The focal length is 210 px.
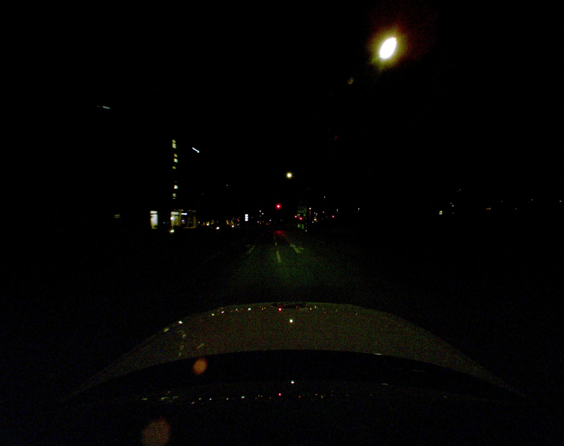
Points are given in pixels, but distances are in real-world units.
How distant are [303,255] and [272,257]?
4.88 ft

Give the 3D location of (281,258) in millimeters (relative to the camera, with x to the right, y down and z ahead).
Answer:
(-179, 1508, 8876)

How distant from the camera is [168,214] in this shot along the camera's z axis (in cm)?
4316

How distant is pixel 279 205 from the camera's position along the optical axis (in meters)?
58.0

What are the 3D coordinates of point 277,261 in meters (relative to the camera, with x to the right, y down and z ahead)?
(-0.31, 1.50, 8.05)

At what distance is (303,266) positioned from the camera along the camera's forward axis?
7211 millimetres

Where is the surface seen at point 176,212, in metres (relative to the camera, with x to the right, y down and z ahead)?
(-24.11, -1.97, 46.65)

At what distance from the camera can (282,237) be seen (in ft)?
67.6

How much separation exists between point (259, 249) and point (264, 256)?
2.19 m

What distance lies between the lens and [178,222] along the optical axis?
46.4 meters

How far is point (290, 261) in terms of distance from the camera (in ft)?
26.4

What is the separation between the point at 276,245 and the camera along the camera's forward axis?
43.8 feet

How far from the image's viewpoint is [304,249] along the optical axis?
11.8 meters

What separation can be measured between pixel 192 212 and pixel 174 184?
124 feet

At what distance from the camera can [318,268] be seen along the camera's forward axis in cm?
687
